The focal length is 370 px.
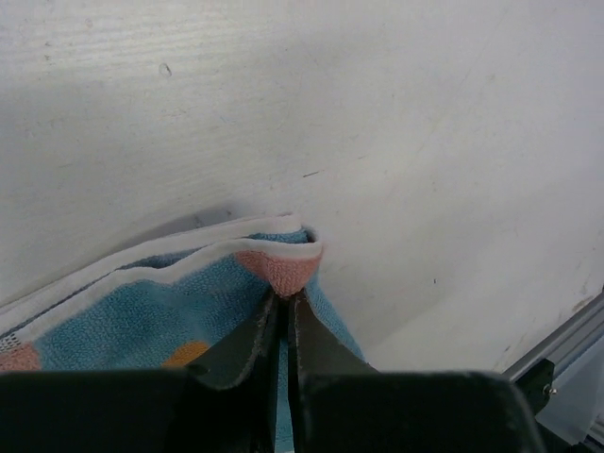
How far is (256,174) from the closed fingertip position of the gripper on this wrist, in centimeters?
6.0

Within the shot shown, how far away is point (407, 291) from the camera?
0.262m

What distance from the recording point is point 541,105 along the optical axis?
28.3cm

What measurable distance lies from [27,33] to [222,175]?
0.082 metres

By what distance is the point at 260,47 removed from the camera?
0.160m

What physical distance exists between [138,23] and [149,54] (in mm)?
11

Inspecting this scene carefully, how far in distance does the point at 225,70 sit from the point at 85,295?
10.8cm

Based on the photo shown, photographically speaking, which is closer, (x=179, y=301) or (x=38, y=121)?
(x=38, y=121)

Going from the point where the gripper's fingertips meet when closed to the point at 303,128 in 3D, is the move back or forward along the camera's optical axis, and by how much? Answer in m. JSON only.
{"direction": "forward", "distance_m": 0.034}

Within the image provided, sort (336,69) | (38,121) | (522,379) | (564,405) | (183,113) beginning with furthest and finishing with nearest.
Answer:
(564,405) → (522,379) → (336,69) → (183,113) → (38,121)

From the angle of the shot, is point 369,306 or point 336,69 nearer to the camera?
point 336,69

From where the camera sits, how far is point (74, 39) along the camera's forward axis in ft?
0.415

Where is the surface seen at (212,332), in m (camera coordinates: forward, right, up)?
(0.164, -0.043, -0.046)

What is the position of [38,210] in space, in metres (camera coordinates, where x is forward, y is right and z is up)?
(0.135, -0.100, 0.007)

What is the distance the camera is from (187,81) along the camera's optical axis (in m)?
0.149

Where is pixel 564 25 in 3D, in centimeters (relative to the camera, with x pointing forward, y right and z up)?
(27.0, 19.1, 15.1)

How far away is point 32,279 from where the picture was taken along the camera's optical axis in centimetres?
14.0

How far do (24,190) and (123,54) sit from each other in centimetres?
6.1

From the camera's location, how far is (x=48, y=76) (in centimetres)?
12.6

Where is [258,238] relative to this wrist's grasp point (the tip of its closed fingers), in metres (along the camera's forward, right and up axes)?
(0.001, -0.012, 0.021)

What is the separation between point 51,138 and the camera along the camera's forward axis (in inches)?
5.16

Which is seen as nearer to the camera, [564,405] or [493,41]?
[493,41]

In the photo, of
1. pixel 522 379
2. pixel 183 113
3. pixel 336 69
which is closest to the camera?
pixel 183 113

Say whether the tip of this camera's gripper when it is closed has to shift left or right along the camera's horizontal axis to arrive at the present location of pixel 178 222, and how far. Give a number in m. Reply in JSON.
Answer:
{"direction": "left", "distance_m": 0.049}

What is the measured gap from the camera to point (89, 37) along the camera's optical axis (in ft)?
0.422

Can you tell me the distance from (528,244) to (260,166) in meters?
0.278

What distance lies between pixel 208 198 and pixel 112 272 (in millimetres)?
50
